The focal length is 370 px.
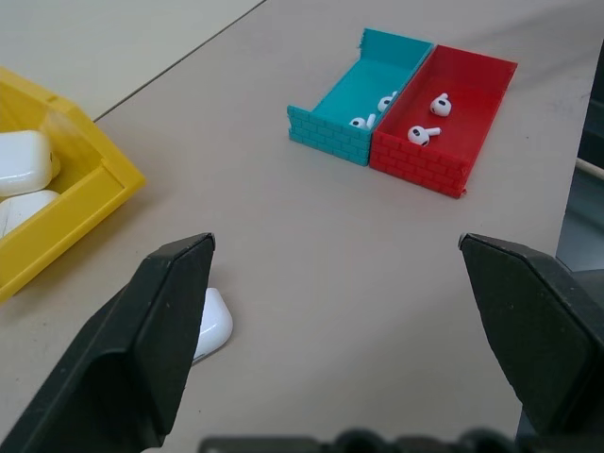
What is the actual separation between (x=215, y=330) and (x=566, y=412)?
0.17 m

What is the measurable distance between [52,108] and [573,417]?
276 millimetres

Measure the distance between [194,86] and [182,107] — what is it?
3.4 cm

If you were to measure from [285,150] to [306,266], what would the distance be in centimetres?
11.1

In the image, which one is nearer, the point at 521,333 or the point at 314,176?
the point at 521,333

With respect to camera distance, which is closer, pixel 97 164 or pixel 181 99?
pixel 97 164

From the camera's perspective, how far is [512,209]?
0.836 feet

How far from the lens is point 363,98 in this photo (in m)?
0.33

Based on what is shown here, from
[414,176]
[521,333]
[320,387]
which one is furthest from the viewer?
[414,176]

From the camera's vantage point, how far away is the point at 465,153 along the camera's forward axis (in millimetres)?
286

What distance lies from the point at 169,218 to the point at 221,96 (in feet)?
0.48

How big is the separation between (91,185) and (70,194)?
0.042 feet

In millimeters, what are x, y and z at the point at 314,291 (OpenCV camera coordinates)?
(8, 39, 227)

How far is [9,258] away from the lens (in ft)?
0.66

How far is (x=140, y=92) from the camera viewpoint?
367 mm

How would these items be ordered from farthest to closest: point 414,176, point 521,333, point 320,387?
point 414,176 > point 320,387 > point 521,333

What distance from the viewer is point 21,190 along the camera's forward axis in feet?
0.82

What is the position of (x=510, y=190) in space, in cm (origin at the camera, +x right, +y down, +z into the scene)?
(14.9, -2.7, 26.5)

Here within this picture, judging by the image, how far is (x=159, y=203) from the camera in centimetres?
27.6

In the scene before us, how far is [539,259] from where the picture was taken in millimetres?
76

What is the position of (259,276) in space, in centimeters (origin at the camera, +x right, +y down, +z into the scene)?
(-2.7, 3.0, 23.6)

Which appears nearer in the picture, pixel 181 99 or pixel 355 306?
pixel 355 306

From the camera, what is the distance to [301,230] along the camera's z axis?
0.26 m
